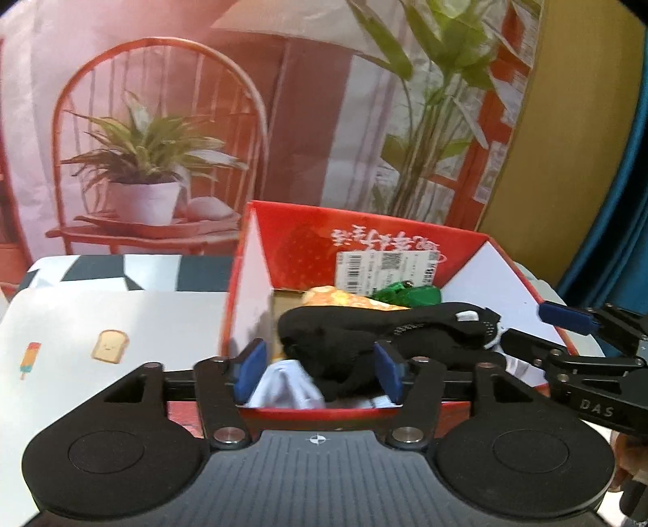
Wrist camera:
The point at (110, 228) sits 48.5cm from the camera.
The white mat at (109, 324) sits 29.4cm from the camera.
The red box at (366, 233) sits 33.8cm from the camera.
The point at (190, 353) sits 29.6cm from the camera.
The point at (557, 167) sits 50.2cm from the camera.
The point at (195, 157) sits 45.1cm from the camera.
